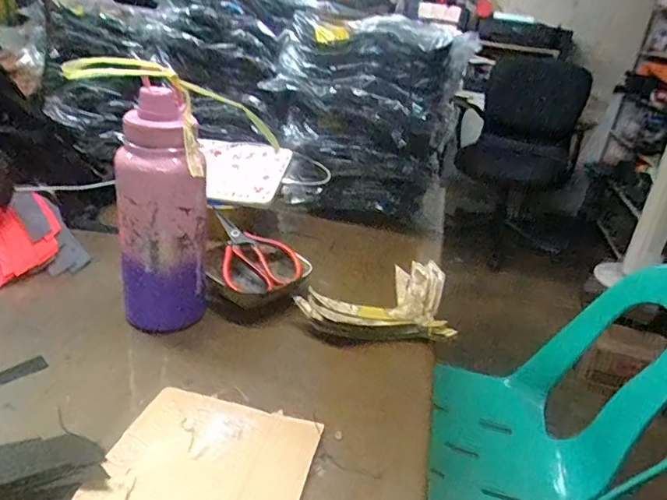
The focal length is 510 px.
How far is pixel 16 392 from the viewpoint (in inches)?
18.26

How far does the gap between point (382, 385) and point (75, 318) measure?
1.183 ft

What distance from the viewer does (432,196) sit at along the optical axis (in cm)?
93.2

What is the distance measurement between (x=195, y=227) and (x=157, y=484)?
0.836 feet

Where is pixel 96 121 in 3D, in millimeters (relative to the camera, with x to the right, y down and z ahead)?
(-497, -269, 1061)

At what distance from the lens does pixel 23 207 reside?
2.232 ft

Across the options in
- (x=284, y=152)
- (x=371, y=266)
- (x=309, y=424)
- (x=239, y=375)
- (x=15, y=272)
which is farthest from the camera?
(x=371, y=266)

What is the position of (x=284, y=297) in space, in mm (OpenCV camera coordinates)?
(-60, 57, 613)

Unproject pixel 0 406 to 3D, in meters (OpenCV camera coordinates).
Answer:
(-0.296, 0.140, 0.450)

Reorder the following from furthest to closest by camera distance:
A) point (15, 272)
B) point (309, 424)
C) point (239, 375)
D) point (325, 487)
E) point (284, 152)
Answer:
point (284, 152) → point (15, 272) → point (239, 375) → point (309, 424) → point (325, 487)

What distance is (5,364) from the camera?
1.645 ft

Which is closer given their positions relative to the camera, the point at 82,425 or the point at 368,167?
the point at 82,425

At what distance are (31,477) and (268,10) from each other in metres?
0.812

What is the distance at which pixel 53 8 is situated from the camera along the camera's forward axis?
3.154 feet

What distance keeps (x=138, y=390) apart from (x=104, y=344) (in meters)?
0.090

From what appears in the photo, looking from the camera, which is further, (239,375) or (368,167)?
(368,167)

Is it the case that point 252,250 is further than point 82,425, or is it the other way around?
point 252,250

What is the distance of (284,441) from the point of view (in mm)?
449

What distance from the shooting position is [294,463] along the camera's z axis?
430 millimetres

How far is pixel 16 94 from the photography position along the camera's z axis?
29.62 inches

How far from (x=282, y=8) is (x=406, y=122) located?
0.321 metres

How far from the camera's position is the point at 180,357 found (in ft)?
1.759

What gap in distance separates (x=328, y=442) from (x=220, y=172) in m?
0.510
